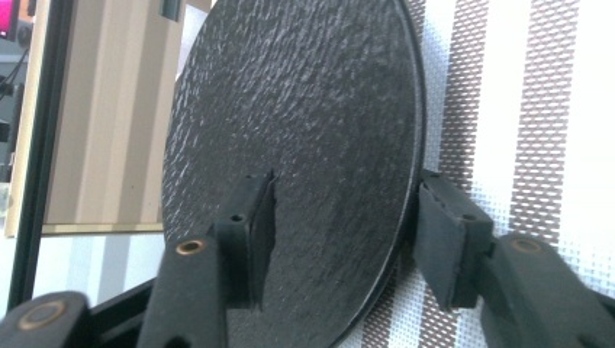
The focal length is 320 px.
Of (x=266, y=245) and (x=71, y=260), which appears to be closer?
(x=266, y=245)

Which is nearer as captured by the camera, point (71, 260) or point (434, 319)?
point (434, 319)

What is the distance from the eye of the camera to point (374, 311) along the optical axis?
0.386ft

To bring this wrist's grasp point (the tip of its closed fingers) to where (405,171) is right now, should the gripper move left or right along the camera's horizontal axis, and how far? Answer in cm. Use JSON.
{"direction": "right", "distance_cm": 1.7}

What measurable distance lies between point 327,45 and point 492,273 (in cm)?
10.8

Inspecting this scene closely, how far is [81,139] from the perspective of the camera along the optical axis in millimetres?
1016

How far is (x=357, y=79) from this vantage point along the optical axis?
119mm

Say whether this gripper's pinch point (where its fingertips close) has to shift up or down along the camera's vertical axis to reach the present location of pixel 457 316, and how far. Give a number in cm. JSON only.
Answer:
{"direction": "down", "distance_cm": 3.6}

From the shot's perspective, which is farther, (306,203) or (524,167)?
(306,203)

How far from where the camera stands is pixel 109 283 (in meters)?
1.054

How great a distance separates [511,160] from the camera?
9.0 centimetres

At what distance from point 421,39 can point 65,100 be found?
1196 mm

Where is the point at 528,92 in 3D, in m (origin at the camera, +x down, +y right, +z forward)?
(-0.023, 0.062, 0.088)

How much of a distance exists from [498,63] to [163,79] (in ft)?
4.188

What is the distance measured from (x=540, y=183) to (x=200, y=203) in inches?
7.18

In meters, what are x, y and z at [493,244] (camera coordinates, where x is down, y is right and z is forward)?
(0.015, 0.040, 0.067)

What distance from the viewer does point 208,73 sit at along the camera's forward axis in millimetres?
212

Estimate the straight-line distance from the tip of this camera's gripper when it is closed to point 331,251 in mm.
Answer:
24

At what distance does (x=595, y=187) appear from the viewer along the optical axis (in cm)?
7.6

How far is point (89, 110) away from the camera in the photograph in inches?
40.32

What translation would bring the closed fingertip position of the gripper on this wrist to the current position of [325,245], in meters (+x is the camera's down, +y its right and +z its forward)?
(0.021, -0.003, 0.011)

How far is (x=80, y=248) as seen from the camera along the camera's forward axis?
1.001 metres

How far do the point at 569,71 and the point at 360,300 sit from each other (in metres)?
0.086

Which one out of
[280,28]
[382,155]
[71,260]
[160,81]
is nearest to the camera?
[382,155]

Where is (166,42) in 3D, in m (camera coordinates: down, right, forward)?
(-0.488, -0.531, 1.165)

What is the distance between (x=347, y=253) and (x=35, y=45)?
1.192 m

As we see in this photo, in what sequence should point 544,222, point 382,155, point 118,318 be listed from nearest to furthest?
point 118,318 < point 544,222 < point 382,155
